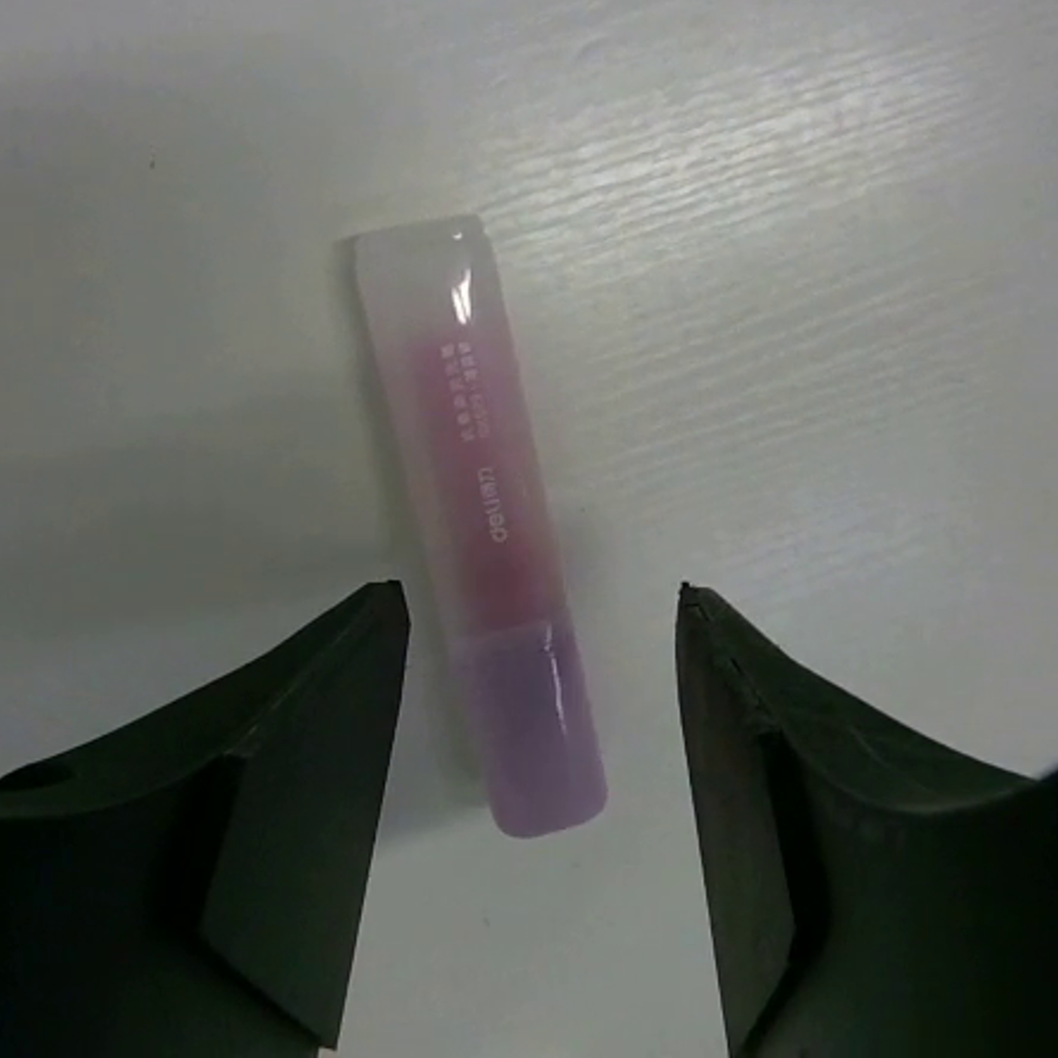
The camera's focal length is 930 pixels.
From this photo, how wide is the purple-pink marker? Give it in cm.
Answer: 2.3
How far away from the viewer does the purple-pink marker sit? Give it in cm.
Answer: 16.1
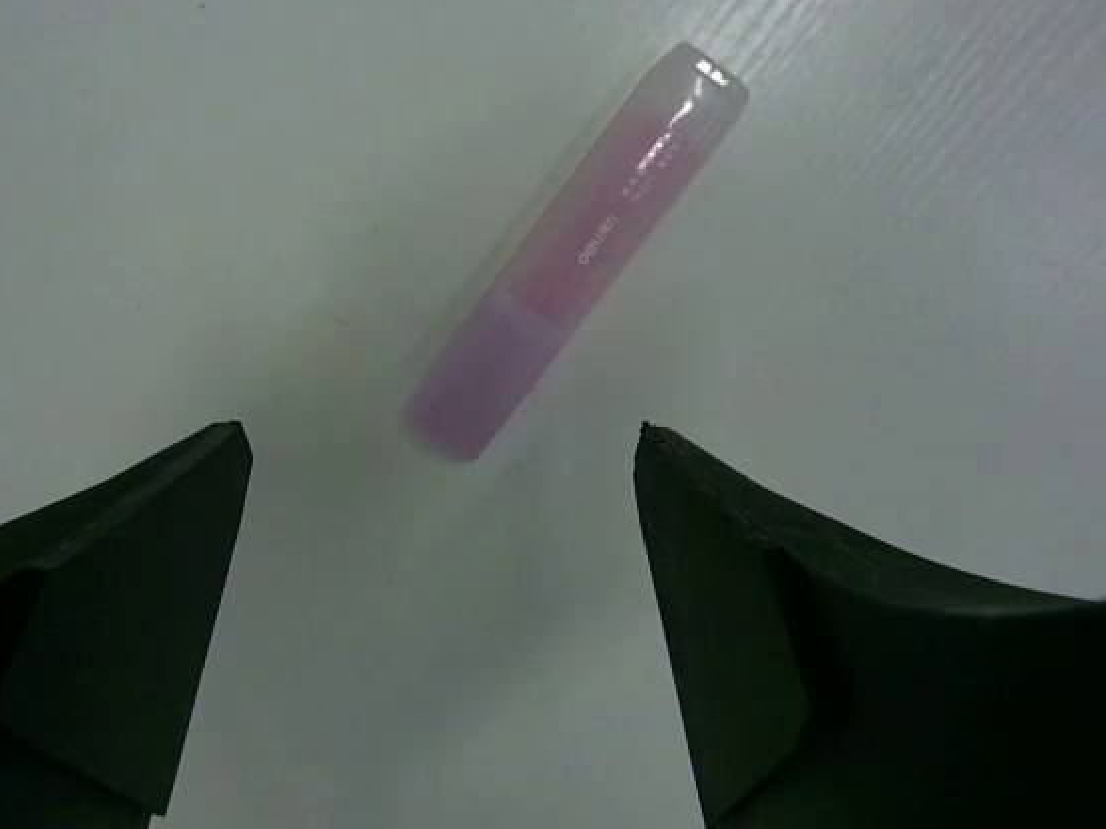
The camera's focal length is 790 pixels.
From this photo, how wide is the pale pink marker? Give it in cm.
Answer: 2.5
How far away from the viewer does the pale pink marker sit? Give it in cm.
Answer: 19.4
